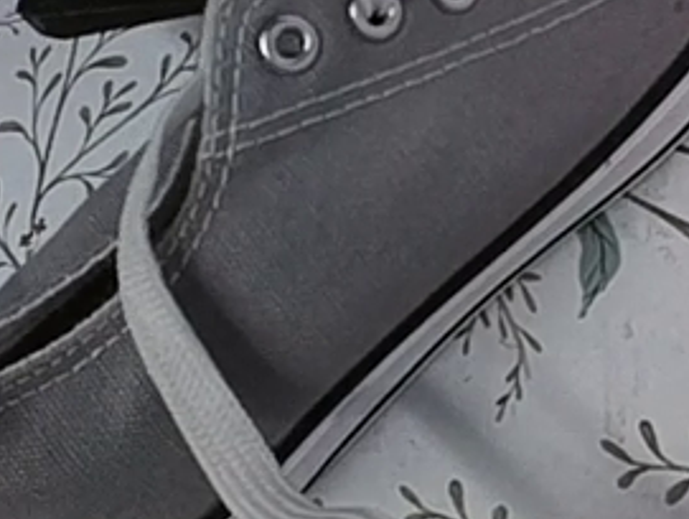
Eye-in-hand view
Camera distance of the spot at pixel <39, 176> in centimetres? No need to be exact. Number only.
23
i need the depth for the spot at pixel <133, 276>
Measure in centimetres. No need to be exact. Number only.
12
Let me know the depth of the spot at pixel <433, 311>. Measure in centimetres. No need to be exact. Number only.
16
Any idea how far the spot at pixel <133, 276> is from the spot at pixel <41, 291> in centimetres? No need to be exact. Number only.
2
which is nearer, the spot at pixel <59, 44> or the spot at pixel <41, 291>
spot at pixel <41, 291>
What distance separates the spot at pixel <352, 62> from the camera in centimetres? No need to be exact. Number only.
14
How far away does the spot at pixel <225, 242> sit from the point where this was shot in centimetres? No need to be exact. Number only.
14
